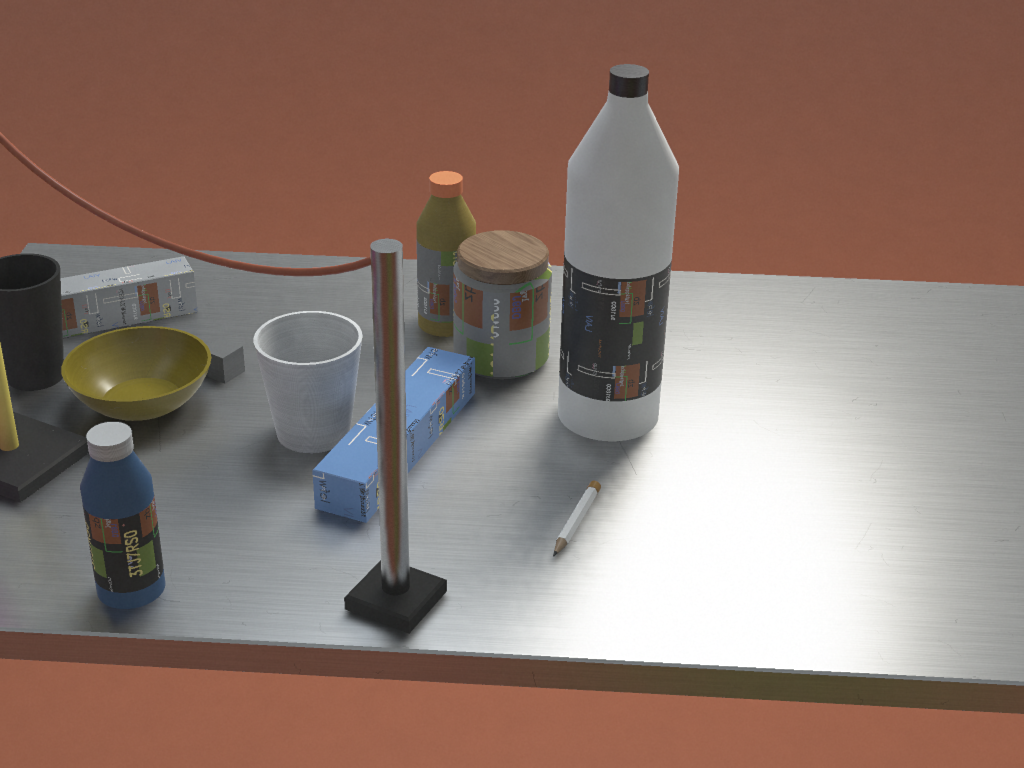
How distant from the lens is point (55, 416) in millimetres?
1301

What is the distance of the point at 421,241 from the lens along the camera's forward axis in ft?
4.560

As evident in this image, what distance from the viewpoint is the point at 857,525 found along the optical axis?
1191mm

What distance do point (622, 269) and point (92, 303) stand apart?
0.521 meters

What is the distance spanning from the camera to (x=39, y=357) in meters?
1.318

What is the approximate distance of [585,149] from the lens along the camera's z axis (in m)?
1.179

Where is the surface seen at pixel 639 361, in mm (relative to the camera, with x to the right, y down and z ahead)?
(105, -19, 1249)

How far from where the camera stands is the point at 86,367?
4.346ft

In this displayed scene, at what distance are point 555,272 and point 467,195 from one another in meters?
2.226

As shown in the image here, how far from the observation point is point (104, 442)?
3.380 feet

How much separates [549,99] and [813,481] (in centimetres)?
318.6

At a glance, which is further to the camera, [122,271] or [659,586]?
[122,271]

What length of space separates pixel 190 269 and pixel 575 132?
275.7 cm

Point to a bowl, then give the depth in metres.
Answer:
[137, 371], 1.350 metres

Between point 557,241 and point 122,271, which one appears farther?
point 557,241

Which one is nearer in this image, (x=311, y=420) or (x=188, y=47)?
(x=311, y=420)

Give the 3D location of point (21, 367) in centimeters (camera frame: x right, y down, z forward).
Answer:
(-42.6, -1.4, 132.0)

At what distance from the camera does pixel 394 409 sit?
3.288 ft

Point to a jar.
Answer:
(502, 303)
